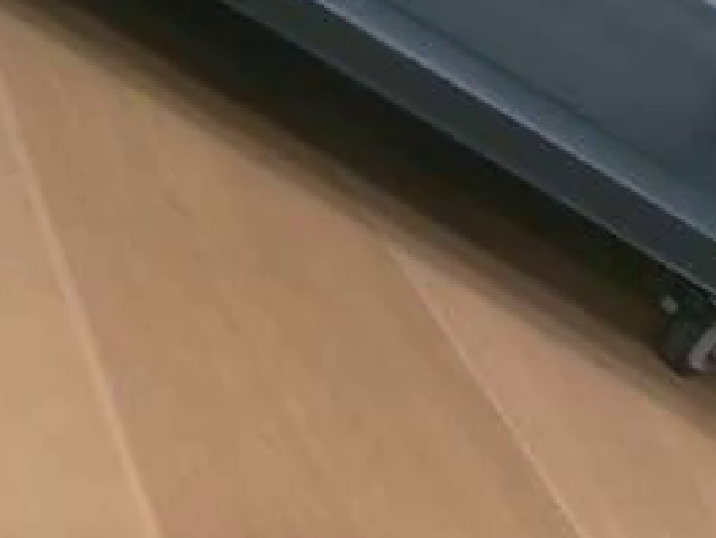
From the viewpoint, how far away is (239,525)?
0.287 m

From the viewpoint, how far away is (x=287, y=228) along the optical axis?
16.76 inches

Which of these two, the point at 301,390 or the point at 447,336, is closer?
the point at 301,390

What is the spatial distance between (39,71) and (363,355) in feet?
0.597

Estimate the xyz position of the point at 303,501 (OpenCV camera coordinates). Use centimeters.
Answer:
(-1.5, 6.6, 30.4)

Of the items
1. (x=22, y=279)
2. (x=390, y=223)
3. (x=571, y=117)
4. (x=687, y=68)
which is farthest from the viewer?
(x=687, y=68)

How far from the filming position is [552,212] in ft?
1.782

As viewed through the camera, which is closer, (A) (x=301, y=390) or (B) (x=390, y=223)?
(A) (x=301, y=390)

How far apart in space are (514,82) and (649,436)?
147 millimetres

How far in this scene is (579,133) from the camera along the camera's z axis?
1.294 ft

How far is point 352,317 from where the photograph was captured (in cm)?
39.1

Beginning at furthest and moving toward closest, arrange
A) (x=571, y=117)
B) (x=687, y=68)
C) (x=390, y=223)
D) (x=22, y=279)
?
1. (x=687, y=68)
2. (x=390, y=223)
3. (x=571, y=117)
4. (x=22, y=279)

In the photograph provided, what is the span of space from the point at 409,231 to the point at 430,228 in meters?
0.015

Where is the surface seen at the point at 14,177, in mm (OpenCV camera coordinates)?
(-114, -30, 383)

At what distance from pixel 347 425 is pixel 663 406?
0.514ft

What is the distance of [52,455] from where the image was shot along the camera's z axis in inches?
11.18

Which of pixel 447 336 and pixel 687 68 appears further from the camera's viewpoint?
pixel 687 68

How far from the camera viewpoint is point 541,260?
494 mm

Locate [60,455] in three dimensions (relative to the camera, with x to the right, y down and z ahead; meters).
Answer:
(-0.075, 0.049, 0.285)

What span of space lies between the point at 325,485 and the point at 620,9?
38.3cm

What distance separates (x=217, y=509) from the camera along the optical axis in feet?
0.947

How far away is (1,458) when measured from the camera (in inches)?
10.90

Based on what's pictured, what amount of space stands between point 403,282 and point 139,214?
0.103 metres
